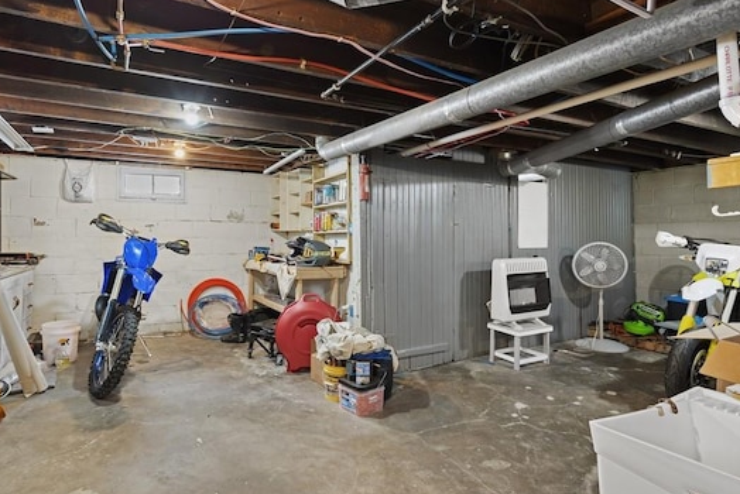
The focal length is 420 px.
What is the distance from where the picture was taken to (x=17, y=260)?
4054 millimetres

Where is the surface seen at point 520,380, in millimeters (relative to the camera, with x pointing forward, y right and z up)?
(3747, 1261, -1127)

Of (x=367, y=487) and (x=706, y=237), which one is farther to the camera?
(x=706, y=237)

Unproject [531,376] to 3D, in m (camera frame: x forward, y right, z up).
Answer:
(3.87, 1.40, -1.12)

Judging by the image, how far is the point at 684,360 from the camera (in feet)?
10.1

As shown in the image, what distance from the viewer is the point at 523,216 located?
477 cm

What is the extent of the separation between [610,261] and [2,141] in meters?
6.10

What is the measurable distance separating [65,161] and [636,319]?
681 centimetres

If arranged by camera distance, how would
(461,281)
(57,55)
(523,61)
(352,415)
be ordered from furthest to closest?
(461,281) > (352,415) > (523,61) > (57,55)

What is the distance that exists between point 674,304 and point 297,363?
430 centimetres

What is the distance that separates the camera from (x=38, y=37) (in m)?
1.83

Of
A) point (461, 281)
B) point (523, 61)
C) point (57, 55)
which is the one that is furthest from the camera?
point (461, 281)

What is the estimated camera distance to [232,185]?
5.56m

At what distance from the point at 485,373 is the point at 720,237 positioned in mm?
3319

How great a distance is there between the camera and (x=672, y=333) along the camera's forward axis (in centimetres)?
488

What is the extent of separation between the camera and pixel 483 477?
2227mm

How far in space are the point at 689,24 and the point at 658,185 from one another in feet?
15.4

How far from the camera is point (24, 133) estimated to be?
3.58m

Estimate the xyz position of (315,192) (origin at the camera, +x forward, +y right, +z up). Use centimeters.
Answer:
(474, -63, 62)

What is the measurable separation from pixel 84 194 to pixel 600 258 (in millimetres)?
5753

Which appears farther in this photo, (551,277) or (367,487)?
(551,277)

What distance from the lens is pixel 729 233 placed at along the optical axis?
4.97 meters

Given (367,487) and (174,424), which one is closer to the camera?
(367,487)
